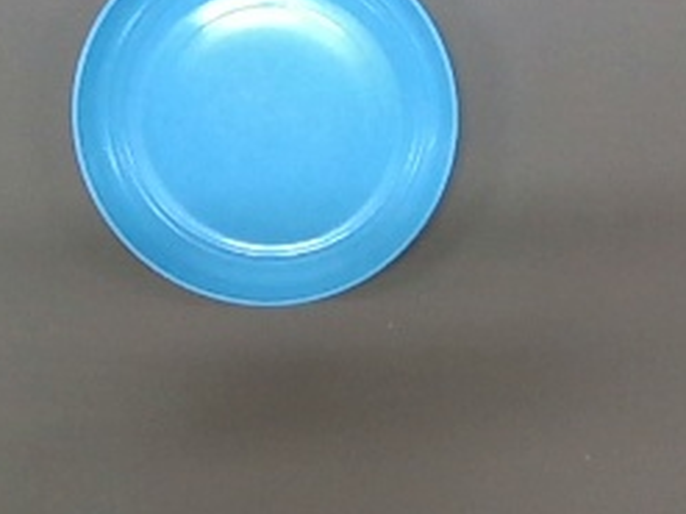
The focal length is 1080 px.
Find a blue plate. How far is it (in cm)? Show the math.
Pixel: (262, 79)
Endpoints: (73, 115), (456, 115)
Apparent size = 456 - 73 = 383 px
Physical size ≈ 19.9 cm
Depth = focal length * physical size / apparent size = 1080 * 19.9 / 383 = 56.1 cm
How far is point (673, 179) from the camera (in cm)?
59.7
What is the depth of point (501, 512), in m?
0.621
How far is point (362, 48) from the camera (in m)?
0.571
